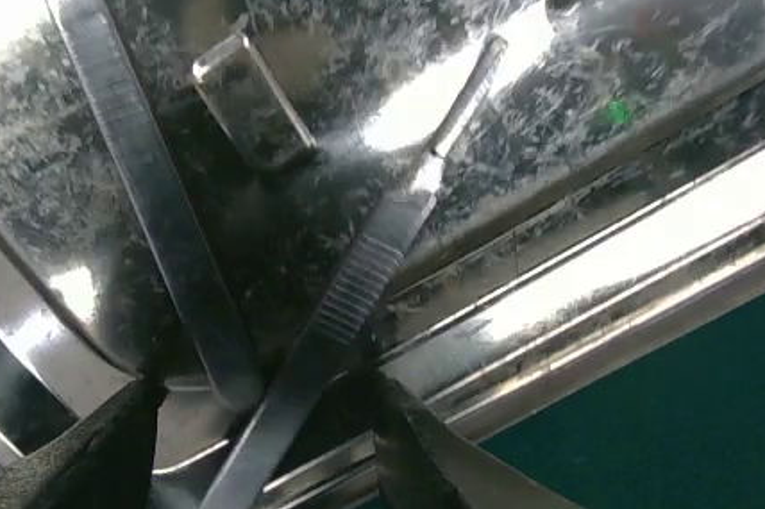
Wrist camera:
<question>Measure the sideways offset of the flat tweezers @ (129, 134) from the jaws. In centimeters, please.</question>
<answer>Left: 2.5 cm</answer>
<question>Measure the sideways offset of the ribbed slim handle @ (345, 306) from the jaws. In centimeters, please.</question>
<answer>Right: 1.7 cm</answer>
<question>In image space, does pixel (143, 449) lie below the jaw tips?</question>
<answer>Yes</answer>
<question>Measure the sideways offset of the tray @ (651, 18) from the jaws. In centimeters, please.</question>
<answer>Right: 7.3 cm</answer>
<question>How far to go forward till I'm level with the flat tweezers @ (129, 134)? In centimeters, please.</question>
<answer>2.8 cm</answer>
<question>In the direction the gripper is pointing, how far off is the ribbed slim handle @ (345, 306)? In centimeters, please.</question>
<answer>1.0 cm</answer>
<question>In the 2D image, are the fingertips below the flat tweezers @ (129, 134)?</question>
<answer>Yes</answer>
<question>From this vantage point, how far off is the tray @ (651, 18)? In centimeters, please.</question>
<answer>12.8 cm</answer>
